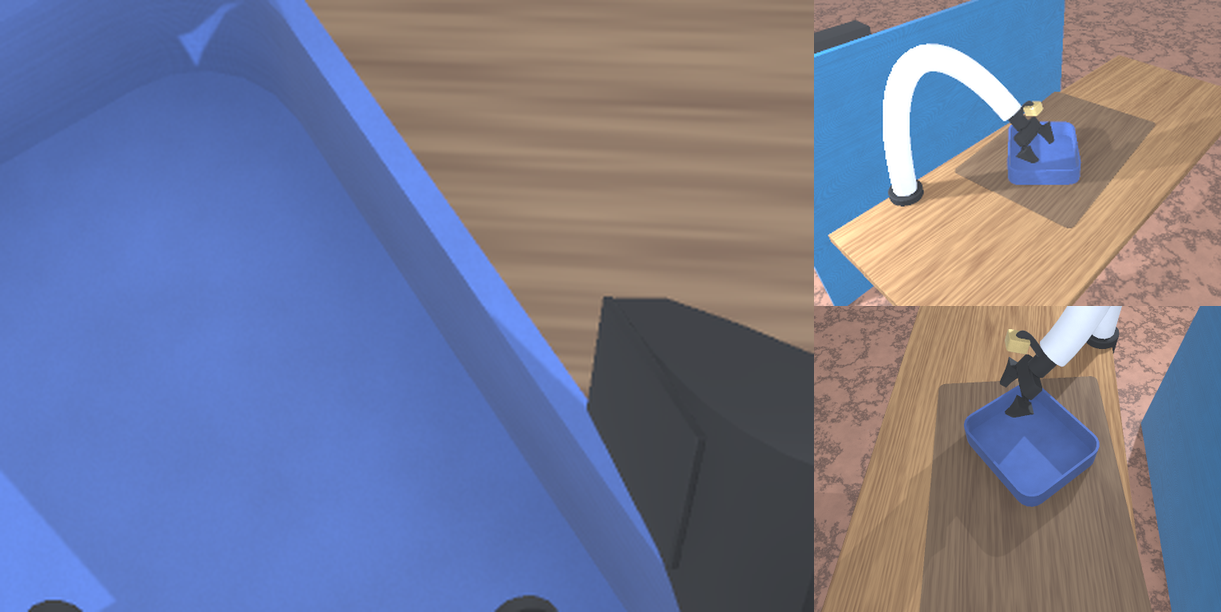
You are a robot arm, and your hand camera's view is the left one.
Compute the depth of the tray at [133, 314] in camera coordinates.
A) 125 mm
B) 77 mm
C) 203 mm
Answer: C)
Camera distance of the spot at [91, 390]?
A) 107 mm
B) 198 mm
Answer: B)
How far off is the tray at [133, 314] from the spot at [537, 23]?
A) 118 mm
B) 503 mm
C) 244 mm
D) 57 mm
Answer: A)
